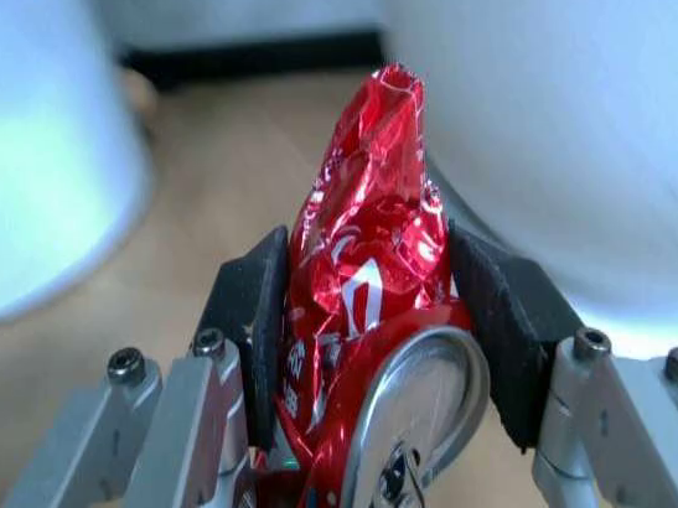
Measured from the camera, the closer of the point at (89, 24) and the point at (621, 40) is the point at (621, 40).
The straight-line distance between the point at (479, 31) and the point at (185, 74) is 76 centimetres.
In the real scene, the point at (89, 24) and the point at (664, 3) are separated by 60 centimetres, point to point.
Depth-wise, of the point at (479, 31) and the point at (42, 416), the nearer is the point at (479, 31).
